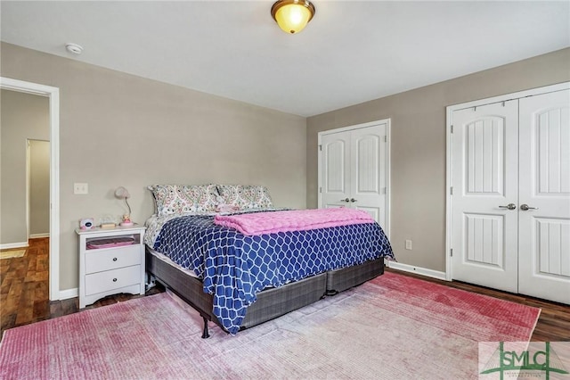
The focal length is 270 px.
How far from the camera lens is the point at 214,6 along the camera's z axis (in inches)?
79.0

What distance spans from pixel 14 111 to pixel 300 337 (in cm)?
643

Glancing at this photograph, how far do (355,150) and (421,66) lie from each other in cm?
160

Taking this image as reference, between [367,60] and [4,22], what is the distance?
3197mm

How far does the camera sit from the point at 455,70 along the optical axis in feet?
10.2

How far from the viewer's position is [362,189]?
14.1ft

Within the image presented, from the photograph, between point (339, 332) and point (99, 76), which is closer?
point (339, 332)

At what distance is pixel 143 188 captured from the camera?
3.29 m

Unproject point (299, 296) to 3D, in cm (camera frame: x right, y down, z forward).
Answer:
(12, 84, 215)

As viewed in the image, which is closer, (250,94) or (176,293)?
(176,293)

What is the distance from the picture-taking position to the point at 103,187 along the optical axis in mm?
3020

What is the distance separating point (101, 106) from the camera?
3006mm

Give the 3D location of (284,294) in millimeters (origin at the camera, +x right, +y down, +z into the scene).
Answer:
(-3, 784, 2047)

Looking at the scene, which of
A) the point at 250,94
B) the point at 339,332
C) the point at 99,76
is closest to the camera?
the point at 339,332

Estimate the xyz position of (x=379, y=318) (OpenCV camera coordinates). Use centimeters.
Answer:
(79, 107, 227)

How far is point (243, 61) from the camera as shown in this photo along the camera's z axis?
9.41 ft

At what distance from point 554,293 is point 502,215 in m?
0.83

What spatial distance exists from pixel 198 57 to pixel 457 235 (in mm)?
3566

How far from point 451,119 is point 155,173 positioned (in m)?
3.70

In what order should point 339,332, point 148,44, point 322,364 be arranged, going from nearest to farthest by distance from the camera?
point 322,364
point 339,332
point 148,44

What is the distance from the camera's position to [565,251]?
2.61m

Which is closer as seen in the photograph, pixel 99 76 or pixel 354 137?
pixel 99 76

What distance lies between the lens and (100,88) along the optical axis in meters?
3.00
